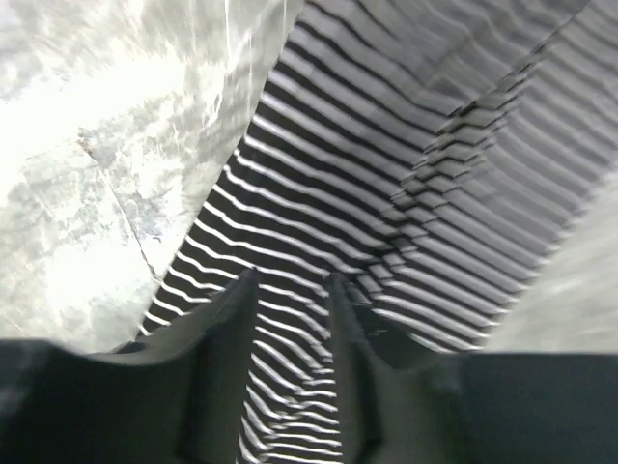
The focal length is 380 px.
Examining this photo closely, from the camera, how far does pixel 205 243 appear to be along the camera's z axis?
0.640 feet

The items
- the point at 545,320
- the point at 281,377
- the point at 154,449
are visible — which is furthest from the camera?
the point at 545,320

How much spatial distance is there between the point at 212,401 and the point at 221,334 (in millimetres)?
15

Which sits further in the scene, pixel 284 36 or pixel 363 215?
pixel 363 215

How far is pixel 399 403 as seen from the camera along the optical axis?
0.161 ft

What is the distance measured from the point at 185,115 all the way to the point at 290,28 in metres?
0.062

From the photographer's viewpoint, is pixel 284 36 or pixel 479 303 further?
pixel 479 303

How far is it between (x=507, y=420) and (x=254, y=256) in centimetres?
17.7

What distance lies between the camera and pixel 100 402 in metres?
0.047

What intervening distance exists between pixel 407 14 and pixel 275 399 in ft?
0.722

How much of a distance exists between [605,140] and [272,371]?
0.779 ft

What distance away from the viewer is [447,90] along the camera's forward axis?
18.4 centimetres

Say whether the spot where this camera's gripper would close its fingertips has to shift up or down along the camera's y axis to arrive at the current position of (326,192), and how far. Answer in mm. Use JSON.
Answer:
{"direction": "up", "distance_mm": 39}

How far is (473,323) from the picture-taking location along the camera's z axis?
0.758 feet

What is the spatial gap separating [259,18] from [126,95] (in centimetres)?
6.9

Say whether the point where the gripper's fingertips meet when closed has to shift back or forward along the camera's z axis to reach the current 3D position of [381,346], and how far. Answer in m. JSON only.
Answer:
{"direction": "back", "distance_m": 0.072}

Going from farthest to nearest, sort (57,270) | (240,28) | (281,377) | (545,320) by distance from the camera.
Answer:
(545,320)
(281,377)
(57,270)
(240,28)

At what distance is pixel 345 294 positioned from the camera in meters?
0.116

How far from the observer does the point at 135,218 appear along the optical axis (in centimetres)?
18.9

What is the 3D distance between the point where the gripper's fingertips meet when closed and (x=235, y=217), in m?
0.059

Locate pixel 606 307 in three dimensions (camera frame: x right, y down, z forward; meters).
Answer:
(0.214, 0.052, 0.267)

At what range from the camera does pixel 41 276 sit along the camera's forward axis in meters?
0.191

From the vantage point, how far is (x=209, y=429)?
0.275 feet

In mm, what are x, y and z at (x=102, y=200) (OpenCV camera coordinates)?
(-100, -17, 183)

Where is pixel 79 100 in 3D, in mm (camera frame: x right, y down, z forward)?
(-102, -60, 167)

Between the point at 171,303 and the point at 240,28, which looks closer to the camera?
the point at 240,28

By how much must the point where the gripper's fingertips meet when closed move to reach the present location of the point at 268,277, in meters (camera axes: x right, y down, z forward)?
(-0.015, 0.006, 0.058)
